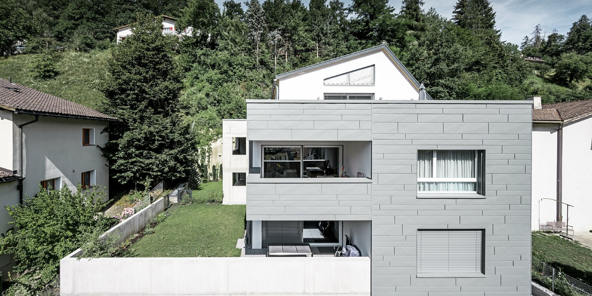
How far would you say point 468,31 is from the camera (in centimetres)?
4338

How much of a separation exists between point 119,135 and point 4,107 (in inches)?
311

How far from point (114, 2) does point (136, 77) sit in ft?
167

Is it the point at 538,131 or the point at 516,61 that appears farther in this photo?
the point at 516,61

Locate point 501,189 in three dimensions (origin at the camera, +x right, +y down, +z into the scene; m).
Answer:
(5.72, 1.16, 7.67)

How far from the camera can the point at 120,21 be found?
4988 centimetres

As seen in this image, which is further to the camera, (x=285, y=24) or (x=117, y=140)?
(x=285, y=24)

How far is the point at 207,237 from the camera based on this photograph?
11.7m

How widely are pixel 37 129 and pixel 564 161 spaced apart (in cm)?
2550

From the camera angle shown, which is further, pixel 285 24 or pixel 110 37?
pixel 110 37

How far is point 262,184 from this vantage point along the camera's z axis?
7.67 metres

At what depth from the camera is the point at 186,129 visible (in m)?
20.6

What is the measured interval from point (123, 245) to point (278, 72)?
25809 millimetres

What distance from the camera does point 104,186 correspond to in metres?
17.4

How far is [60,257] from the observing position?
885 centimetres

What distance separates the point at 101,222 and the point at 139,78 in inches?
450

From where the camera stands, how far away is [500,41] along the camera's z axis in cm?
4638

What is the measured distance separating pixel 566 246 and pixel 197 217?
17.5 m

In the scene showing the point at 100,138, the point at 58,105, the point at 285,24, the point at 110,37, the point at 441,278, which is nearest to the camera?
the point at 441,278

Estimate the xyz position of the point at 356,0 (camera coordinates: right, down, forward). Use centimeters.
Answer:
(798, -1945, 3631)

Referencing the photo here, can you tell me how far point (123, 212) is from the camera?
13867 millimetres

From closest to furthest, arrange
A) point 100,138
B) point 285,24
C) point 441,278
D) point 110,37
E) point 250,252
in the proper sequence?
point 441,278 < point 250,252 < point 100,138 < point 285,24 < point 110,37

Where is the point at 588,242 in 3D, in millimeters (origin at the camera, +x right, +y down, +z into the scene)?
(13658, 4435, 12859)
